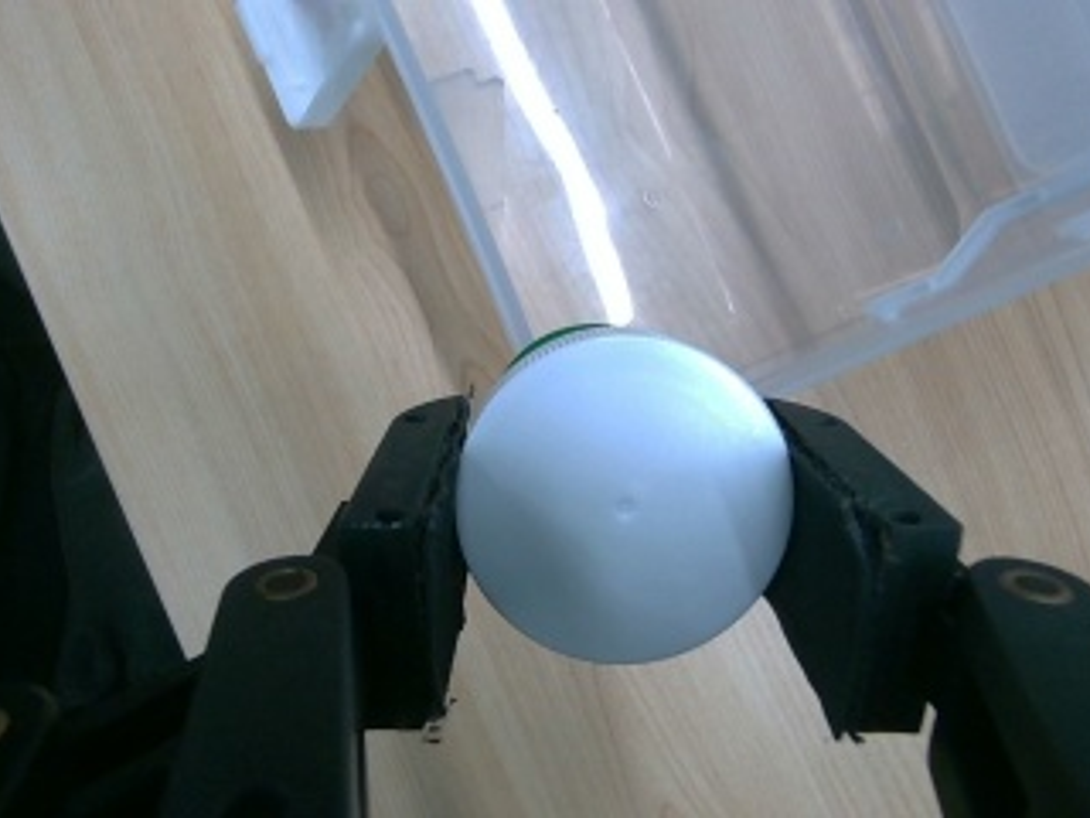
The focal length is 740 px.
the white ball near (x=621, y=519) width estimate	3.9 cm
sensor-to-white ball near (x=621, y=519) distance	8.5 cm
